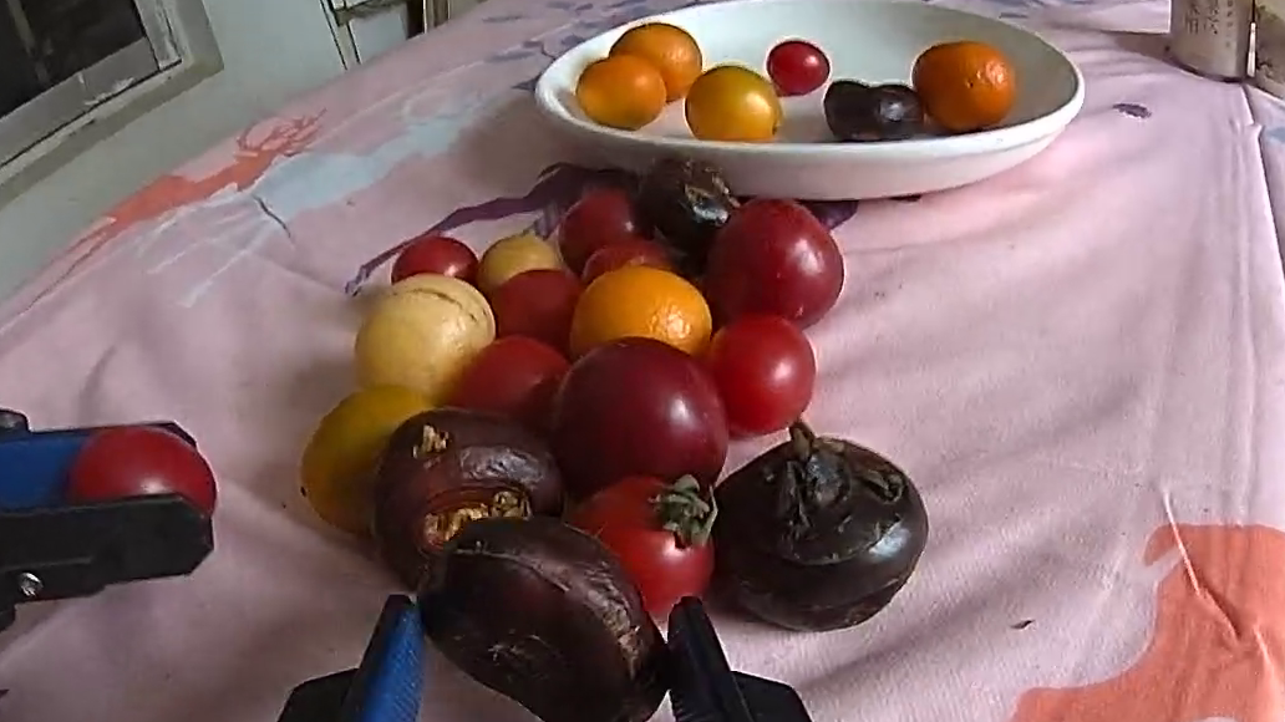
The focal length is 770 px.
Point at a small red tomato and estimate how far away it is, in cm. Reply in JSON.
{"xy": [650, 522], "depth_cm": 13.8}
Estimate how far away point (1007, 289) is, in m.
0.210
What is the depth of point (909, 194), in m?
0.262
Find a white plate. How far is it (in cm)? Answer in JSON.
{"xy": [870, 39], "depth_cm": 37.2}
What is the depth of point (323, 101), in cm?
50.9
